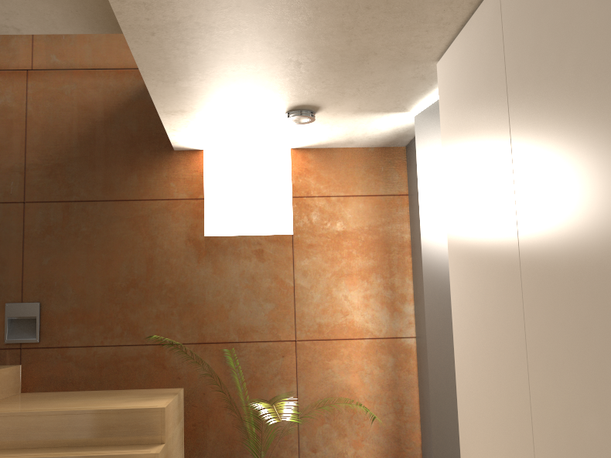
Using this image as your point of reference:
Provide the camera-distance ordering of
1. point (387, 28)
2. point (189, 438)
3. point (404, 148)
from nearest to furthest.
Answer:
point (387, 28)
point (189, 438)
point (404, 148)

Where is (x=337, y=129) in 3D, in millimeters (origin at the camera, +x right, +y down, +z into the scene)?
(200, -625, 4305)

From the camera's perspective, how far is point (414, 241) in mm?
4594

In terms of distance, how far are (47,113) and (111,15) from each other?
164 cm

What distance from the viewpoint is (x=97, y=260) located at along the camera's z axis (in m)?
4.53

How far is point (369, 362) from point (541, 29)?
115 inches

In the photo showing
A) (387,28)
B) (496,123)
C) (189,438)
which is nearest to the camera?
(496,123)

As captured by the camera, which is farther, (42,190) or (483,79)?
(42,190)

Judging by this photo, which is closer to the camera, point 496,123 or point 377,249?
point 496,123

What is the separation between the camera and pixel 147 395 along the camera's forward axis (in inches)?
161

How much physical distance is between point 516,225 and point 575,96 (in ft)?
1.80

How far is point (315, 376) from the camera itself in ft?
14.9

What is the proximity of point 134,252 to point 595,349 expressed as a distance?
131 inches

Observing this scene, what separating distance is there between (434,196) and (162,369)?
6.90 feet

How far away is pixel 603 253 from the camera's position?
176 centimetres

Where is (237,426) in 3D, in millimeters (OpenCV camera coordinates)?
(-424, 1225, 4236)

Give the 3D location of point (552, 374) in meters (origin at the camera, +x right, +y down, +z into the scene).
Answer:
(0.73, 0.43, 2.06)

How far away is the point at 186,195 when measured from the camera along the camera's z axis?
4.64 metres

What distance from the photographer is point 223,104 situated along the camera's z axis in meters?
3.72

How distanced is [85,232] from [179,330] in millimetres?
913

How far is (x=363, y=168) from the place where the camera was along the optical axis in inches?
187

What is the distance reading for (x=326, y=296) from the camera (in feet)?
15.2
